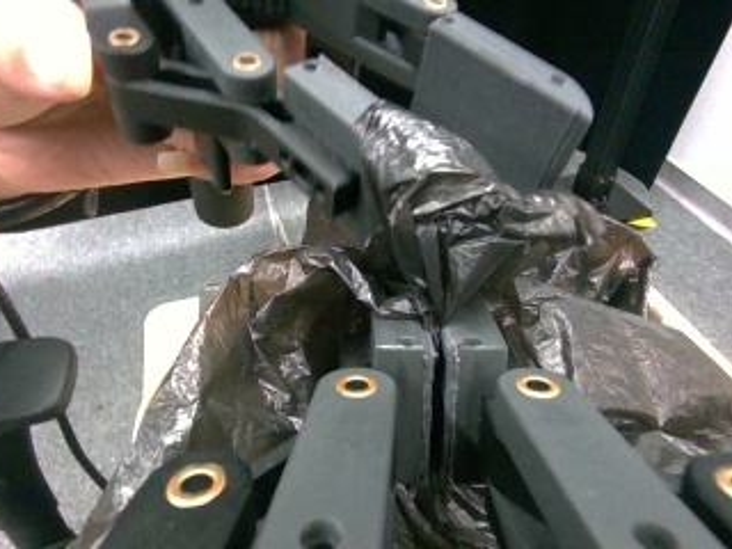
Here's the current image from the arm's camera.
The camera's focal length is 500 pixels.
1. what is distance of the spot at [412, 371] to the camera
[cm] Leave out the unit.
8.1
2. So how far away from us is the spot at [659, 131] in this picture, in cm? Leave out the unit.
146.5
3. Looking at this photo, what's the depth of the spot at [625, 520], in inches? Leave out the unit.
2.0
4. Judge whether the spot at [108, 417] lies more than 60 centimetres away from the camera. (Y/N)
Y
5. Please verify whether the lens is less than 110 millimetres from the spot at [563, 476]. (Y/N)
Y
